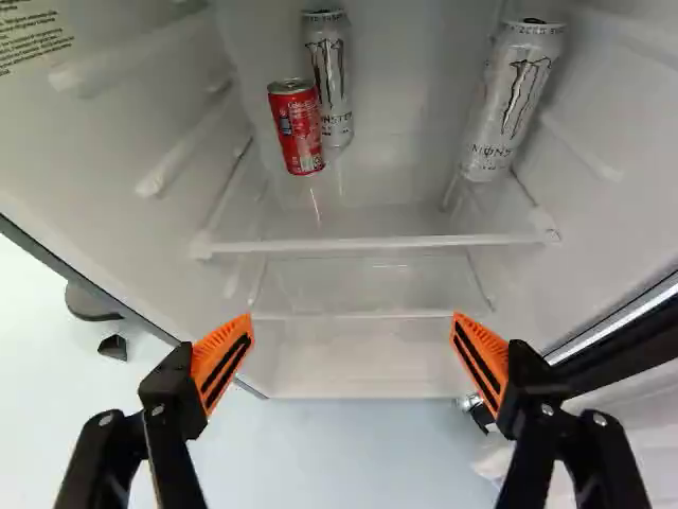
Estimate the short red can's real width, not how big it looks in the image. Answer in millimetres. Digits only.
55
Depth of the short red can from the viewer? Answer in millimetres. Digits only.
298
